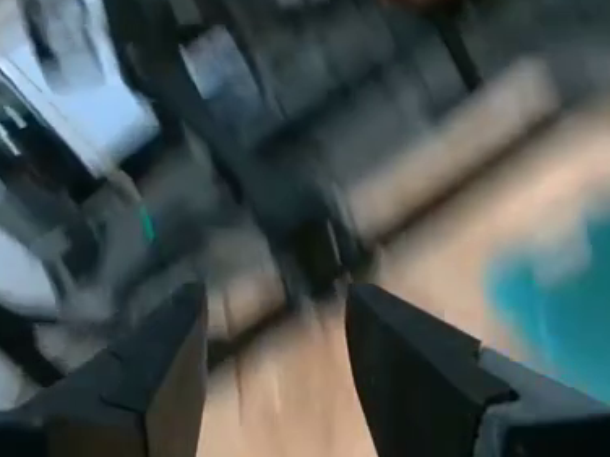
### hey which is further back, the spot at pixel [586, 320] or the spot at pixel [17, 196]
The spot at pixel [17, 196]

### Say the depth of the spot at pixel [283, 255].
0.64 metres

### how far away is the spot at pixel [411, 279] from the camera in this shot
0.61 metres

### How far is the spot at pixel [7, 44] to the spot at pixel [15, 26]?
0.14 metres

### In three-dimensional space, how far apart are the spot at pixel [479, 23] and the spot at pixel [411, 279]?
3.32 metres

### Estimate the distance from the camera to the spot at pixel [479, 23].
3.47 metres

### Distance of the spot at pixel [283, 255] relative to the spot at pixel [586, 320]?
0.32 metres

